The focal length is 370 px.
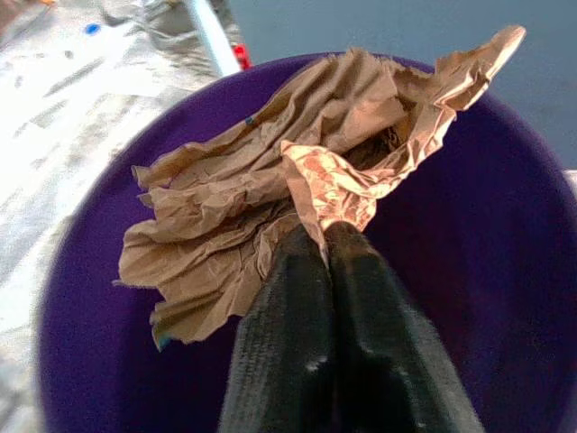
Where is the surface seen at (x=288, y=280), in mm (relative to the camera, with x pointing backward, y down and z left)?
(-70, 13, 0)

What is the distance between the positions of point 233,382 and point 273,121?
110 mm

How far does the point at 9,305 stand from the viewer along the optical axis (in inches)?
40.81

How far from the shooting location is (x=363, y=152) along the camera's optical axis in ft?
0.422

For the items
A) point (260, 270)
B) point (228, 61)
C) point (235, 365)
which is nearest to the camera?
point (235, 365)

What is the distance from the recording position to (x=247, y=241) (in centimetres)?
12.5

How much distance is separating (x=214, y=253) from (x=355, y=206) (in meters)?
0.055

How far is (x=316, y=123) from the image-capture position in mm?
129

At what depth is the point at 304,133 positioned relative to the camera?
0.434ft

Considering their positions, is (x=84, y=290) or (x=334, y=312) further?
(x=84, y=290)

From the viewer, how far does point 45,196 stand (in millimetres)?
1239

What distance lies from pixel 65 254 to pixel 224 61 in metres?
0.832

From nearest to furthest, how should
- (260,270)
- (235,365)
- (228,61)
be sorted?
(235,365) < (260,270) < (228,61)

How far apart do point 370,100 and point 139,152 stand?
19.2cm

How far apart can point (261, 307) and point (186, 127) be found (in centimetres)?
22.9

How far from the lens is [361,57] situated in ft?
0.425

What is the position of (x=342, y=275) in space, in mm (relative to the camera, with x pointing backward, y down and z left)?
(-70, 12, -10)

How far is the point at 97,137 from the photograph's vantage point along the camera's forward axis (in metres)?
1.319

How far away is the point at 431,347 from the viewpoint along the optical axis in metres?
0.061

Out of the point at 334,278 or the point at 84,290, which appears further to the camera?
the point at 84,290

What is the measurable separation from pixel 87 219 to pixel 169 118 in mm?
88

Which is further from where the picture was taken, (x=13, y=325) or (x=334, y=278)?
(x=13, y=325)

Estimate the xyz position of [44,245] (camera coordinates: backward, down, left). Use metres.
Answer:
(-1.118, 0.106, 0.753)
